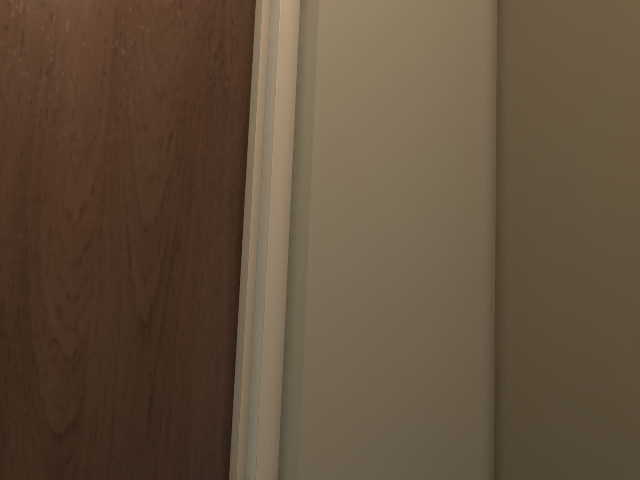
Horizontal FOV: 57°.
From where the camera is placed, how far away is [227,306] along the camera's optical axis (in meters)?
0.787

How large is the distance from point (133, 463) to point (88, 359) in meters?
0.138

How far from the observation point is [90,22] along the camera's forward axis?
2.415 feet

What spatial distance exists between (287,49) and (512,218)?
386 mm

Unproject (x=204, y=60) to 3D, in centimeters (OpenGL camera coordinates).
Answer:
(-15.6, 24.2, -80.1)

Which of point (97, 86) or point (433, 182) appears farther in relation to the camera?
point (433, 182)

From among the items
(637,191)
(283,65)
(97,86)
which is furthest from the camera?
(283,65)

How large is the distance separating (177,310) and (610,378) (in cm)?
52.3

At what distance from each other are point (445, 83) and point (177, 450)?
608 millimetres

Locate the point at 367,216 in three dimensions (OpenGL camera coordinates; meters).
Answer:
(0.061, 0.030, -0.760)

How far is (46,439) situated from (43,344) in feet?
0.352

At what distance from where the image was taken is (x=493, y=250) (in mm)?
855

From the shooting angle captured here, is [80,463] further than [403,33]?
No

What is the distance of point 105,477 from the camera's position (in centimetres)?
70.1

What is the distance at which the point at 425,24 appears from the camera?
831mm

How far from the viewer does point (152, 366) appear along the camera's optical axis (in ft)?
2.415

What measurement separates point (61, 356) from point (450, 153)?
565mm

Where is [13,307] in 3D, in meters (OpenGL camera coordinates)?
(-0.346, -0.076, -0.671)

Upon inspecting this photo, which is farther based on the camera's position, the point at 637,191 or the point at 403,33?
the point at 403,33

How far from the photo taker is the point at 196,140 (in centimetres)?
78.6

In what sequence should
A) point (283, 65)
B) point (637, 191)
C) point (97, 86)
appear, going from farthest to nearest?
1. point (283, 65)
2. point (97, 86)
3. point (637, 191)

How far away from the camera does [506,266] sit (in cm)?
83.4

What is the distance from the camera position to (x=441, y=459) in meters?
0.782
